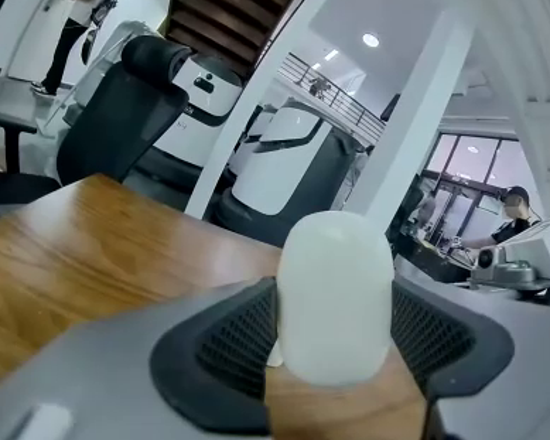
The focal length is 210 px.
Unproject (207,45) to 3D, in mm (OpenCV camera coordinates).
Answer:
(-961, -2035, 2115)

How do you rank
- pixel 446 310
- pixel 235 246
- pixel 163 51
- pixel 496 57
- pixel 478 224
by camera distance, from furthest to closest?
pixel 478 224, pixel 496 57, pixel 163 51, pixel 235 246, pixel 446 310

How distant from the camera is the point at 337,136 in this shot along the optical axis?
133.2 cm

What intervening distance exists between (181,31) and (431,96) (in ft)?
9.379

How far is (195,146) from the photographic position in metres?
1.656

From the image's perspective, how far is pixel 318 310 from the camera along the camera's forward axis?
0.101 m

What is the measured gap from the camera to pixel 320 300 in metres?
0.101

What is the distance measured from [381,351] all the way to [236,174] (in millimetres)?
2022

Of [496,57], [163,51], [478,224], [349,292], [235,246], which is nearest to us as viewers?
[349,292]

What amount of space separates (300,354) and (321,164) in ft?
4.544

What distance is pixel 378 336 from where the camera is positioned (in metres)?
0.095

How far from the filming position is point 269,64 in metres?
0.930

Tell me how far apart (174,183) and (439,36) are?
2285mm

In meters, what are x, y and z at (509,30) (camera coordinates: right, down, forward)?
(1.908, -1.561, 0.619)

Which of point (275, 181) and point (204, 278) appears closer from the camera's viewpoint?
point (204, 278)

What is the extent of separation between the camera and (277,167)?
137.5cm

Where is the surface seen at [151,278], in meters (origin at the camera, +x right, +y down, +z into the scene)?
(-0.177, 0.086, 0.305)

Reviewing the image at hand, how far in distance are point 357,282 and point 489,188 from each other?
7187 millimetres

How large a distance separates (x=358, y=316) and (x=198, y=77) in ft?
6.115

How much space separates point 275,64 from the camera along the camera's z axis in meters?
0.937

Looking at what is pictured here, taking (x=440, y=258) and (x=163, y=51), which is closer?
(x=163, y=51)

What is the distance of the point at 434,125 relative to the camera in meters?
0.950

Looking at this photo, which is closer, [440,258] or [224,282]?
[224,282]
